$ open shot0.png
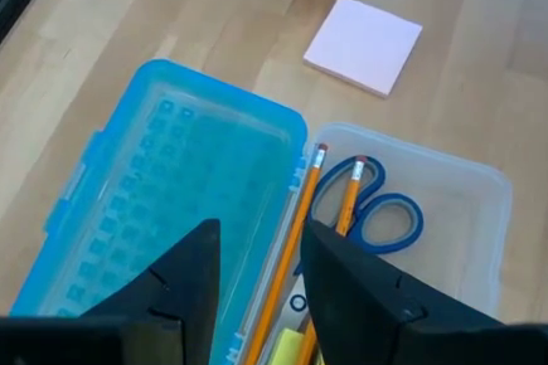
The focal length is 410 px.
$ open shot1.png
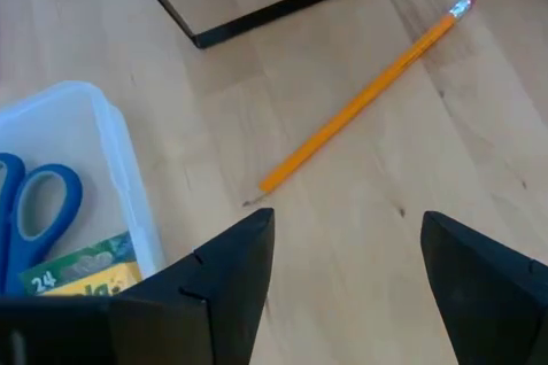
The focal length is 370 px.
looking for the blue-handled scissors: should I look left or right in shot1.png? left
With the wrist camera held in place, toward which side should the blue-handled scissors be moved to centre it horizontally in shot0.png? left
